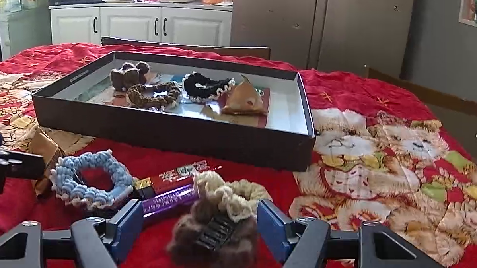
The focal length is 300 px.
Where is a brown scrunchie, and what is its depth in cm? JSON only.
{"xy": [135, 97], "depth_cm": 35.9}
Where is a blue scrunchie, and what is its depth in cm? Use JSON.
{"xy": [76, 194], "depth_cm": 19.5}
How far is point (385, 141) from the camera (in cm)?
33.8
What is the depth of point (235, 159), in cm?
28.4
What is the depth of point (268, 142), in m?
0.268
